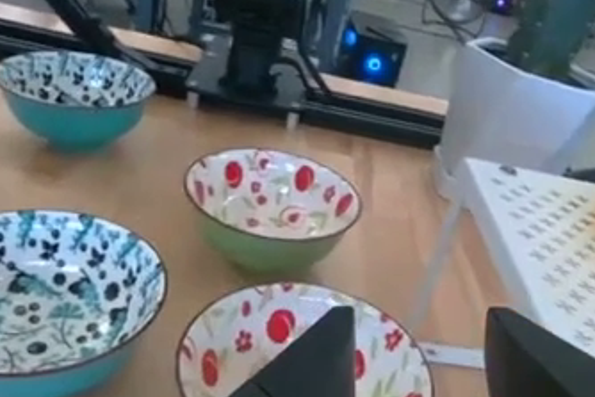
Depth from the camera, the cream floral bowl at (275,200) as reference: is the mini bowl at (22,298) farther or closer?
closer
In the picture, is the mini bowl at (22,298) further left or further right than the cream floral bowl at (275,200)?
left
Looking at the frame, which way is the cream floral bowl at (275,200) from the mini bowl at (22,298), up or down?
up
